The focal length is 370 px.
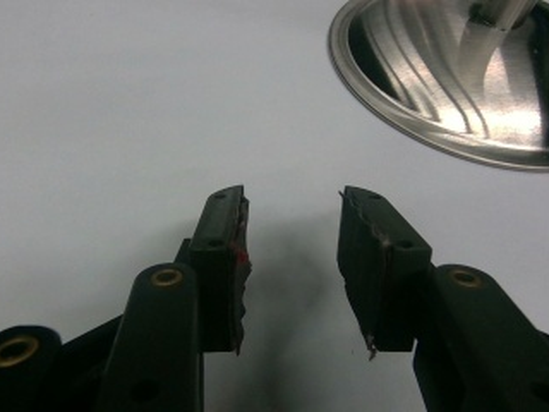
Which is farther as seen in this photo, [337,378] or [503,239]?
[503,239]

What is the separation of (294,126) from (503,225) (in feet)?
0.28

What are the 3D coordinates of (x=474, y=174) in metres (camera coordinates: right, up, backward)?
(0.076, 0.012, -0.146)

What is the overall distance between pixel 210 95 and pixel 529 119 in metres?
0.14

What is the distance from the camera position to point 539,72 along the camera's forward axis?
0.18 meters

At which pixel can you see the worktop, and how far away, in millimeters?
(67,129), 147 millimeters

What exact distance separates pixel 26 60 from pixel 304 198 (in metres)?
0.15

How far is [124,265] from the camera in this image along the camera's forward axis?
11.6 centimetres

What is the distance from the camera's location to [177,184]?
135 mm

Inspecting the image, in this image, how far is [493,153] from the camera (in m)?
0.15

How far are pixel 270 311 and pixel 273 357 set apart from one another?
1.3 centimetres

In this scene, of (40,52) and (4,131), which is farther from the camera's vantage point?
(40,52)

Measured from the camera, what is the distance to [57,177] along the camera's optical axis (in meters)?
0.13

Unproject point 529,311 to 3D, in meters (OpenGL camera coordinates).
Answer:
(0.078, -0.032, -0.116)

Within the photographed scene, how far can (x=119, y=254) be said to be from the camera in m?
0.12

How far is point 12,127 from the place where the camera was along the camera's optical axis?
0.15 meters

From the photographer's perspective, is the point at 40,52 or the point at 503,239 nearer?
the point at 503,239

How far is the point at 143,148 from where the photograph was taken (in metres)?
0.14
